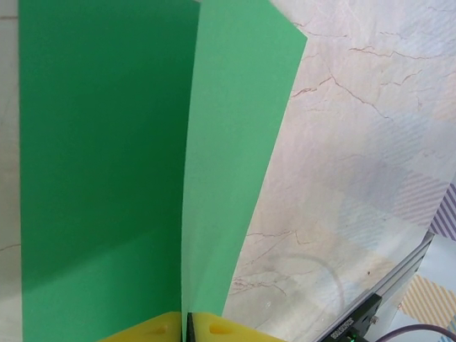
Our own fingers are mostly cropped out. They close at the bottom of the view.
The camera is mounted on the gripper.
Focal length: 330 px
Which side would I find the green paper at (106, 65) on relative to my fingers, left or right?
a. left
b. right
a. left
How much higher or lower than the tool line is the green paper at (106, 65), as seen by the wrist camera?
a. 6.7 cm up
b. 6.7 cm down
a. 6.7 cm up
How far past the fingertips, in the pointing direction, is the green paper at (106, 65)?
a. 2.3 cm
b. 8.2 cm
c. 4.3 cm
a. 2.3 cm
